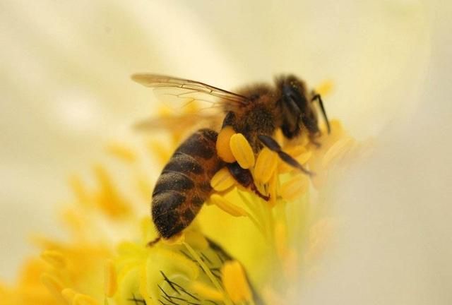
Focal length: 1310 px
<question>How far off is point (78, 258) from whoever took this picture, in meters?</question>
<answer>0.095</answer>
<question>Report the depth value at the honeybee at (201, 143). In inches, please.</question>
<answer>3.1</answer>
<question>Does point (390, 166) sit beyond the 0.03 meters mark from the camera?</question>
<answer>yes</answer>
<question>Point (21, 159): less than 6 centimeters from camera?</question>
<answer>no</answer>
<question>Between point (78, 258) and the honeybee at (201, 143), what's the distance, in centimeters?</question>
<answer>2.0</answer>
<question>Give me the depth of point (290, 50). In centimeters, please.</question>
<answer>10.1</answer>
